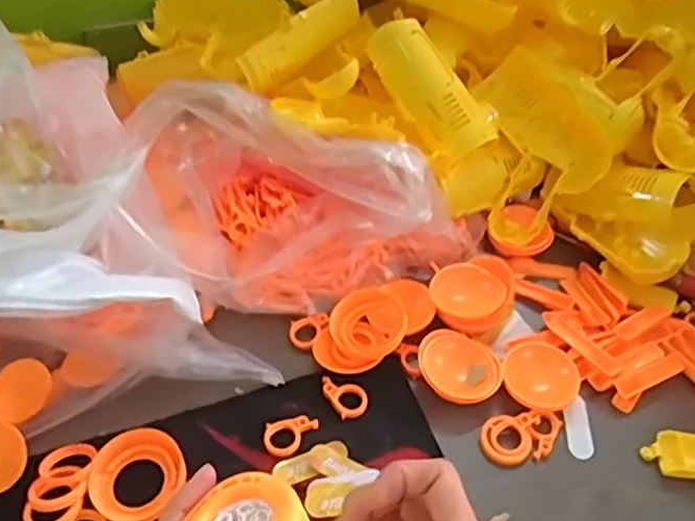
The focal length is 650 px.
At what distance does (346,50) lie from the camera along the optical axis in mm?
556

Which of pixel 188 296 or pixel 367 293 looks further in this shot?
pixel 367 293

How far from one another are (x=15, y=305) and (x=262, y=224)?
0.217 meters

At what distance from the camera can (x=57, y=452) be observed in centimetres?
42.6

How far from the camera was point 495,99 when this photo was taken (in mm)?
580

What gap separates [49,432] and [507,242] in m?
0.383

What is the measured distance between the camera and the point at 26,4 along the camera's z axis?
0.928 metres

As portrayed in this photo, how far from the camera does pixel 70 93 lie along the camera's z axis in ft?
1.662

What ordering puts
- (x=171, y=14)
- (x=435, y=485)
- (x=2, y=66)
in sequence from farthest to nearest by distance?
1. (x=171, y=14)
2. (x=2, y=66)
3. (x=435, y=485)

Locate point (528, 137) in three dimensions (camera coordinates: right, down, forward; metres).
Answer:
(0.164, -0.111, 0.582)

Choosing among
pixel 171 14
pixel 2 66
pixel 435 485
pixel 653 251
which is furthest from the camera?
pixel 171 14

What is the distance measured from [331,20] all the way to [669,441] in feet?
1.352

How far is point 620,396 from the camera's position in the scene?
0.472 meters

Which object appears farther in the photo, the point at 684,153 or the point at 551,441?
the point at 684,153

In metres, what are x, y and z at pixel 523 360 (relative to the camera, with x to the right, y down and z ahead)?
(0.129, 0.073, 0.475)

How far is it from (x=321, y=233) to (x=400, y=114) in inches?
4.54

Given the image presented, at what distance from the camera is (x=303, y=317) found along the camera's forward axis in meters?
0.509

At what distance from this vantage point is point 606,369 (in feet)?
1.575

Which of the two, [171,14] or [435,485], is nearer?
[435,485]

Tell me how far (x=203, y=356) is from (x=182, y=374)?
20mm

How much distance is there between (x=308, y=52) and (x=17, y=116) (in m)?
0.227

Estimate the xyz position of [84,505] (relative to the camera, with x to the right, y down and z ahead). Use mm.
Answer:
(-163, 152, 405)

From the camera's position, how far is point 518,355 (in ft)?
1.565
